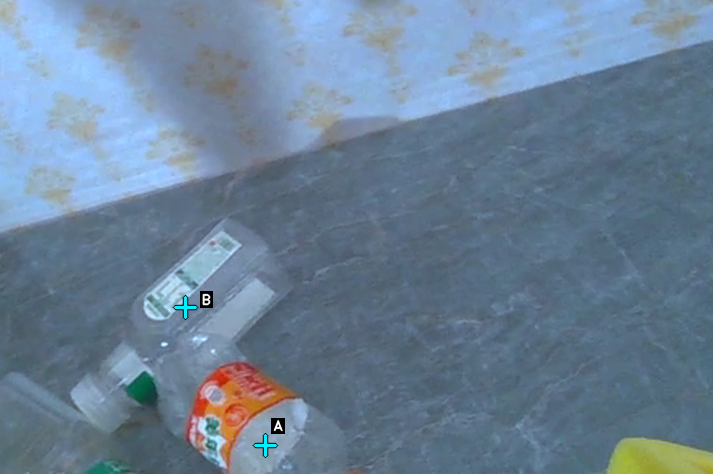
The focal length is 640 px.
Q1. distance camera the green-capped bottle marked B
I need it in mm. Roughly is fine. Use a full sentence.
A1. The green-capped bottle marked B has a depth from the camera of 415 mm.

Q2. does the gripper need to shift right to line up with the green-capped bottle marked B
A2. no

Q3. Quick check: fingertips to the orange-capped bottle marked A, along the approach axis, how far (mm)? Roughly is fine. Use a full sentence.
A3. The fingertips would come level with the orange-capped bottle marked A after a forward move of 184 mm.

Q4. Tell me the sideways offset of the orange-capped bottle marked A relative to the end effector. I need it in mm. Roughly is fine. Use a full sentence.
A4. Measured left/right from the fingertips, the orange-capped bottle marked A sits 10 mm to the left.

